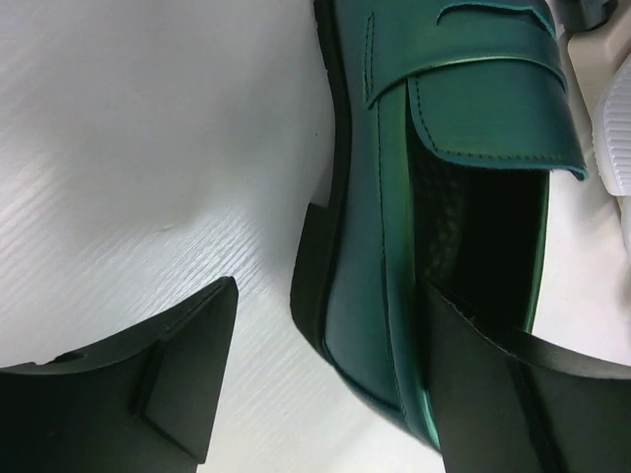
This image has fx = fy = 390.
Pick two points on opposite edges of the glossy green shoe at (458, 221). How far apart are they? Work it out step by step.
Physical size ≈ 10.5 cm
Endpoints: (308, 209), (545, 228)
Size in the image = √((545 - 308)² + (228 - 209)²) = 238 px
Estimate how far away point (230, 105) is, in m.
0.163
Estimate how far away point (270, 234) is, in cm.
19.1
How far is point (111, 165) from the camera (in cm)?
15.1
